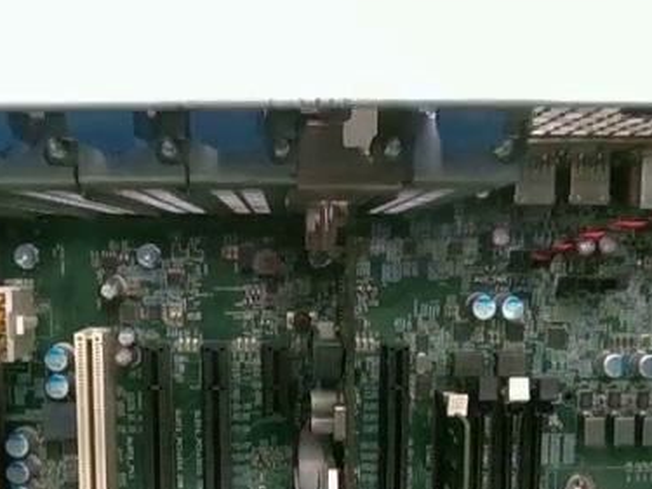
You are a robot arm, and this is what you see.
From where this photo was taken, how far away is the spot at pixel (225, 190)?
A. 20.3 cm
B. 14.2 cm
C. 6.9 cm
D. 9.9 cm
B
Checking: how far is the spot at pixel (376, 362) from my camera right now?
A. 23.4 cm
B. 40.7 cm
A
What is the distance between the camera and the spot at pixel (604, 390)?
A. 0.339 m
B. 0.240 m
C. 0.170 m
B
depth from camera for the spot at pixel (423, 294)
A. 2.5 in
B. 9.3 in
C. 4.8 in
B
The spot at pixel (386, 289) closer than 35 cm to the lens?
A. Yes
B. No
A
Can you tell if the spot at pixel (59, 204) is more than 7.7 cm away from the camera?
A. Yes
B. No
A
